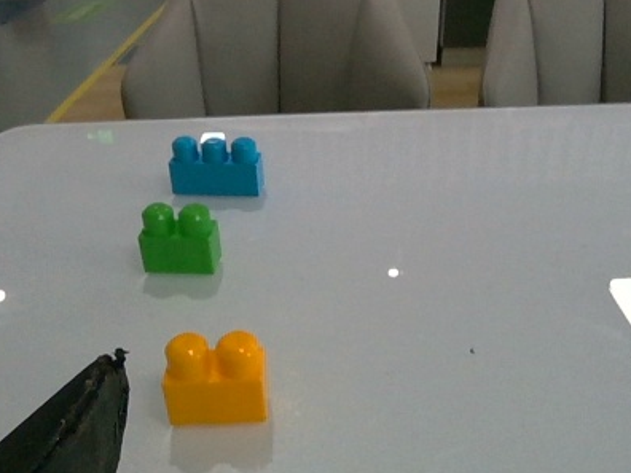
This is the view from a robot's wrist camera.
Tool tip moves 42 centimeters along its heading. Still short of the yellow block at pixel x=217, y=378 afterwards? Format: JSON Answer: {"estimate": false}
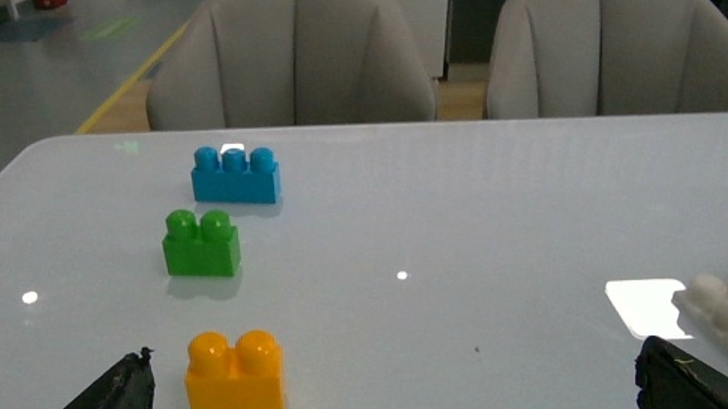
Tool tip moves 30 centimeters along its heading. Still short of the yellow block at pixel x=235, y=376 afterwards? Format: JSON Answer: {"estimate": false}
